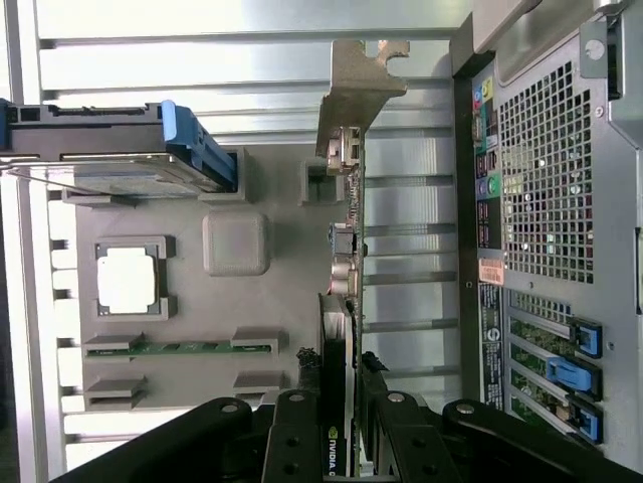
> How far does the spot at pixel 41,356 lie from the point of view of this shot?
Approximately 32.1 cm
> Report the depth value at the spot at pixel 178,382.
Approximately 31.7 cm
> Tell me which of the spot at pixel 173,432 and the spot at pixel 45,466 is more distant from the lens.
The spot at pixel 45,466
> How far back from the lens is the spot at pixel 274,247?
Approximately 32.0 cm
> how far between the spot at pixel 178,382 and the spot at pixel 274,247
Approximately 13.4 cm
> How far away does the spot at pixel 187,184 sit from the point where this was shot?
Approximately 24.4 cm
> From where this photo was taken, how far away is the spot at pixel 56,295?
Approximately 32.2 cm
